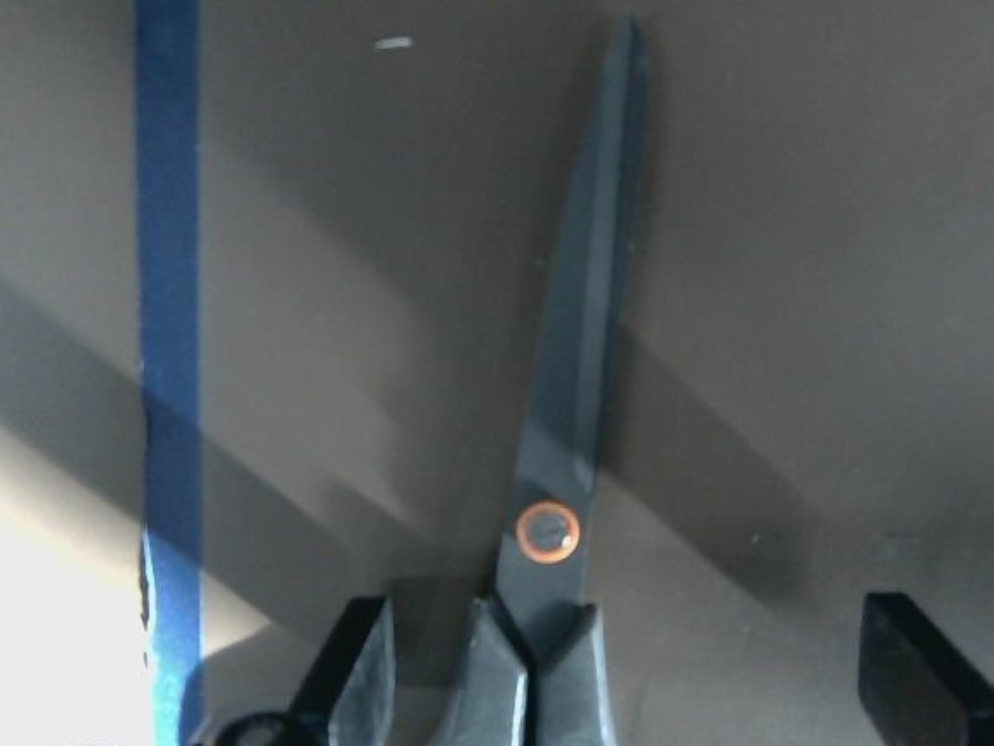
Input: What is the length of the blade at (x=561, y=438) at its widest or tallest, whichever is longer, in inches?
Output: around 4.0 in
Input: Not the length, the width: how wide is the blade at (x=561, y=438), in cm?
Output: That'd be about 1.2 cm.
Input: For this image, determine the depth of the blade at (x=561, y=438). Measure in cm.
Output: Close to 13.6 cm.
